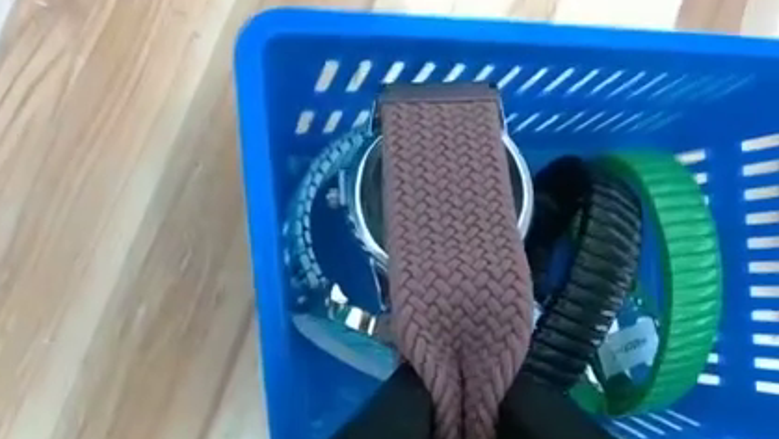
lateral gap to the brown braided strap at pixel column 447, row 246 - left: 0.3 cm
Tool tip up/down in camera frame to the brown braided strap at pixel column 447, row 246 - up
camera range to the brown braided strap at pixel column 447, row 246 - 9.4 cm
